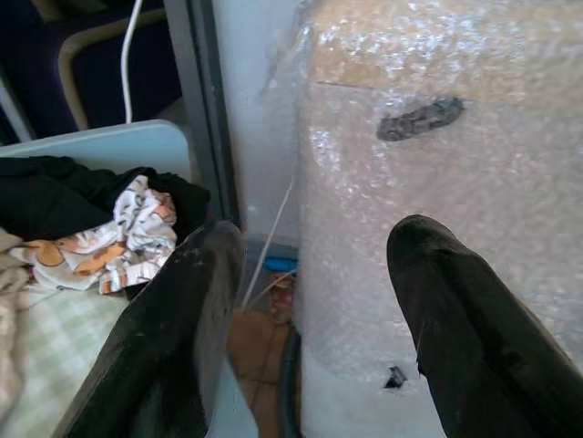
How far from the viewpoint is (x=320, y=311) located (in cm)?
39.0

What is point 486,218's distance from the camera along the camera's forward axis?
0.283 metres

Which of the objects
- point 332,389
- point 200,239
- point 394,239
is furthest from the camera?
point 332,389

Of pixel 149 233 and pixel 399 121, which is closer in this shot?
pixel 399 121

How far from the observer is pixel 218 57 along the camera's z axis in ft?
2.422

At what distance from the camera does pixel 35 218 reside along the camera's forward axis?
13.91 inches

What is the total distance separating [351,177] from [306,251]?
0.107 meters

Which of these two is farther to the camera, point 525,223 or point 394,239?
point 525,223

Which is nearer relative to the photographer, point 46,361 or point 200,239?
point 200,239

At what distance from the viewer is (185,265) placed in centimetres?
7.2

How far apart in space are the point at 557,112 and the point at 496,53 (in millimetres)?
56

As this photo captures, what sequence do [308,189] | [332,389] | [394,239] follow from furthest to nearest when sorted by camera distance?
[332,389]
[308,189]
[394,239]

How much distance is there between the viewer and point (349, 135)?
0.948ft

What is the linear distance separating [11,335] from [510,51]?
420mm

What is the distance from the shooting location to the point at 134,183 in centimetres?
37.5

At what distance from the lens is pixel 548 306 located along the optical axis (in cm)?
30.4

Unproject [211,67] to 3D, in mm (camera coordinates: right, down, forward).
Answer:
(-166, -297, 715)

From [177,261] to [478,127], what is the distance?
0.821ft

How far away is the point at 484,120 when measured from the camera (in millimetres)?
254

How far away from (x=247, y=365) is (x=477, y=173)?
2.536 feet

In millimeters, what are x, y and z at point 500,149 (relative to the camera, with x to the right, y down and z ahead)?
(145, -49, 259)

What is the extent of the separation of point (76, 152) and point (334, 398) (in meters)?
0.473

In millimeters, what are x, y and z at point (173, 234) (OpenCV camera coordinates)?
(-122, 15, 362)
